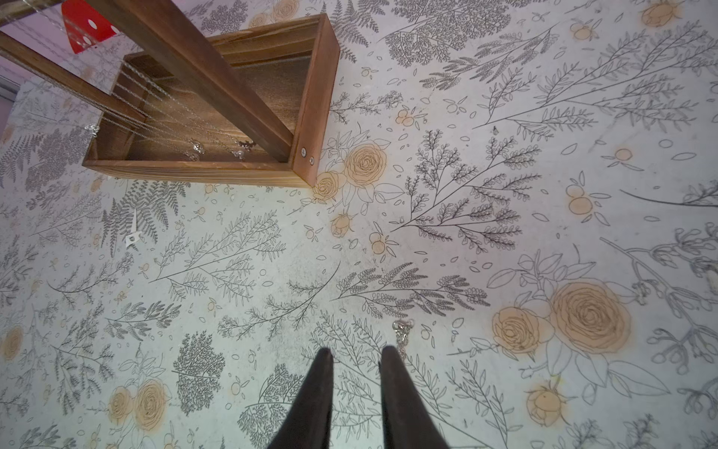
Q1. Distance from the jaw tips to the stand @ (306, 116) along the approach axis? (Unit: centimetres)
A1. 16.2cm

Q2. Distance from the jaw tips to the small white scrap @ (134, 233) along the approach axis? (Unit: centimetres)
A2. 16.8cm

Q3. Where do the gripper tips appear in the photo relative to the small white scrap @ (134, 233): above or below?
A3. below

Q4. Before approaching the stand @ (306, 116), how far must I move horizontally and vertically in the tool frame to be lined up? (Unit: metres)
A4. 0.042m to the left; 0.065m up

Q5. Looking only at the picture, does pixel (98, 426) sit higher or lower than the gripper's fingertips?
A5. lower

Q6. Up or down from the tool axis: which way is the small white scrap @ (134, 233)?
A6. down

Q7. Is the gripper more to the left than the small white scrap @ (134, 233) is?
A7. no

